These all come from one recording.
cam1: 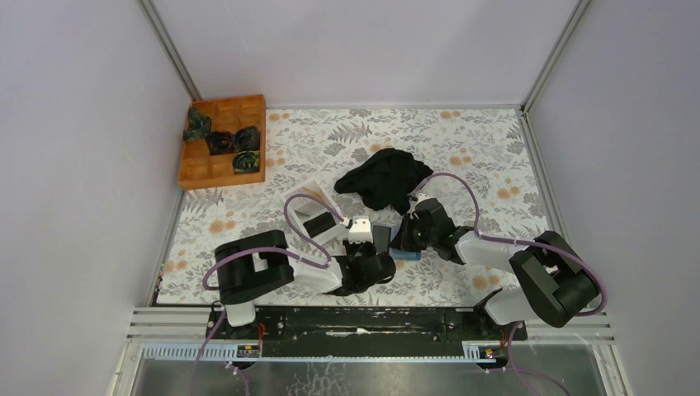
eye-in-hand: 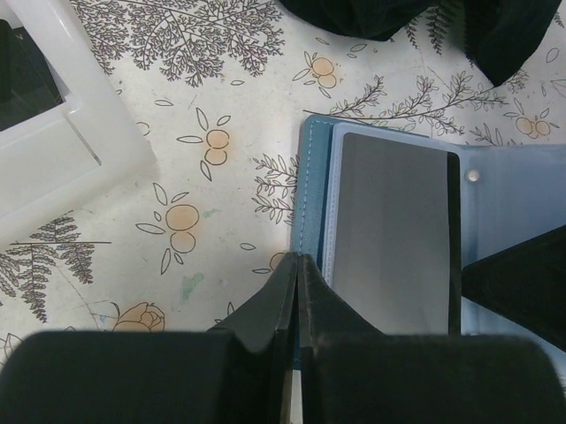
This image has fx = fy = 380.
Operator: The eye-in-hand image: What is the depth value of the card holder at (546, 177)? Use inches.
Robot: roughly 5.9 inches
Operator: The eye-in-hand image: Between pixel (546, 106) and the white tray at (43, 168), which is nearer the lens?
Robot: the white tray at (43, 168)
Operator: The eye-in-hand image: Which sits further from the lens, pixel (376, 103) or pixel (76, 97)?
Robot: pixel (376, 103)
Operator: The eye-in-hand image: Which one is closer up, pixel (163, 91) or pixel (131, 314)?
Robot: pixel (131, 314)
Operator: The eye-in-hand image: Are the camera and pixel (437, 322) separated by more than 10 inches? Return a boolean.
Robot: false
